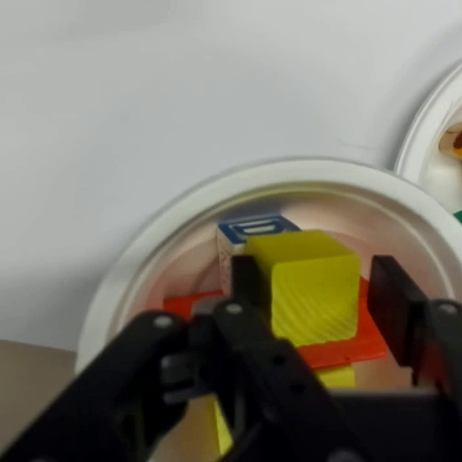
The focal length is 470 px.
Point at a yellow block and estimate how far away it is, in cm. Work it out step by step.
Location: (308, 265)
Endpoints: (300, 231), (311, 343)
Apparent span = sqrt((311 - 300)**2 + (343 - 231)**2) = 113 px
True span ~ 3.8 cm
Distance from the camera = focal length * true span / apparent span = 470 * 3.8 / 113 = 15.8 cm
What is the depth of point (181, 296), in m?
0.205
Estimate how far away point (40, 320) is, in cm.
21.0
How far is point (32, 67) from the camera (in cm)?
18.8
